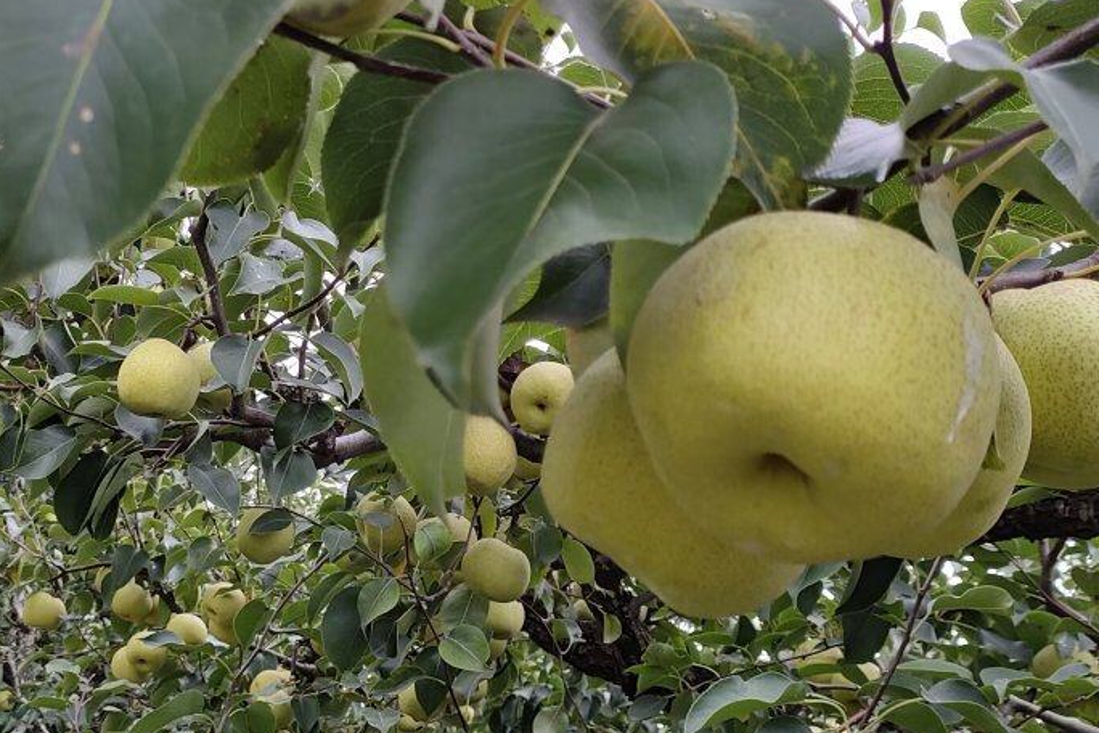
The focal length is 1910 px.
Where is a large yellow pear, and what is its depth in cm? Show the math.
Location: (813, 384)
Endpoints: (633, 330), (990, 439)
Apparent span = sqrt((990 - 633)^2 + (439 - 330)^2) = 373 px
Actual span: about 8.4 cm
Distance from the camera = focal length * actual span / apparent span = 1910 * 8.4 / 373 = 43.0 cm
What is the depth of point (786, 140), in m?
0.478
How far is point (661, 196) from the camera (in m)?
0.403
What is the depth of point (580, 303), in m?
0.545
